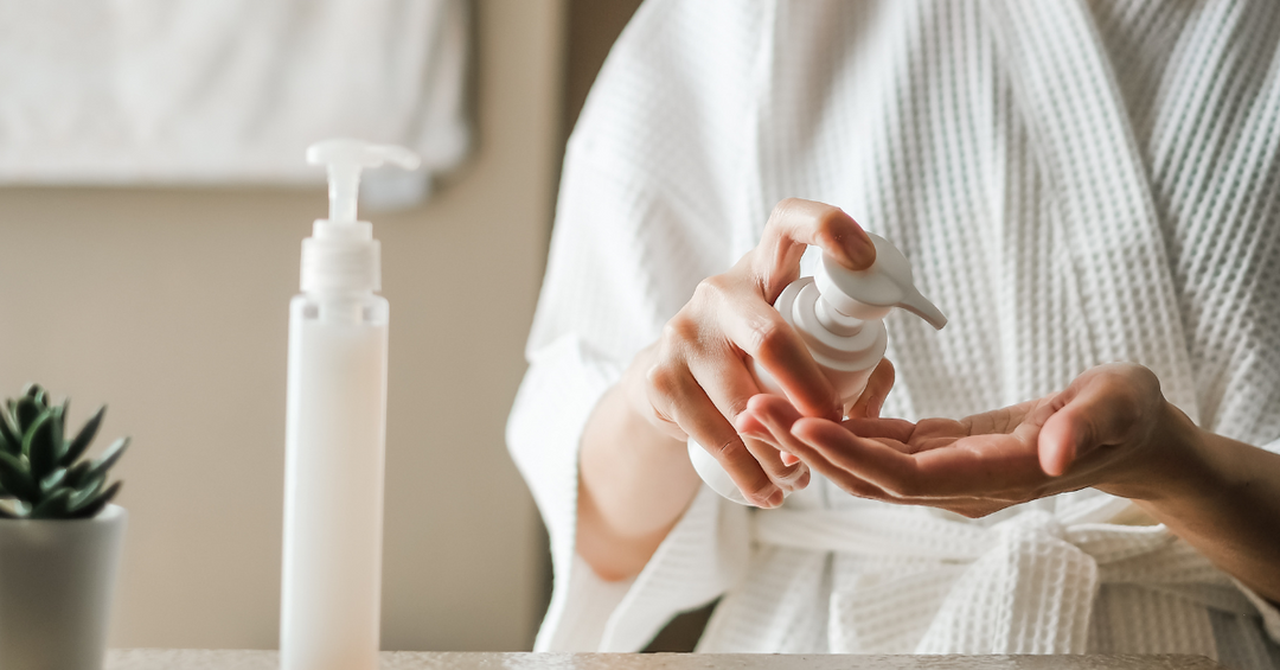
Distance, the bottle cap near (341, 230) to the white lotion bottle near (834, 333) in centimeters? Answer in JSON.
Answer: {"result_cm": 18.5}
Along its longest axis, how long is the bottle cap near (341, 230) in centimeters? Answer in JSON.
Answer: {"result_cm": 5.6}
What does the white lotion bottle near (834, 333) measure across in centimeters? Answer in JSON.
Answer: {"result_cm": 4.3}
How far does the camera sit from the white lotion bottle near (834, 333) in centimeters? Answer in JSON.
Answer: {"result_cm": 42.5}
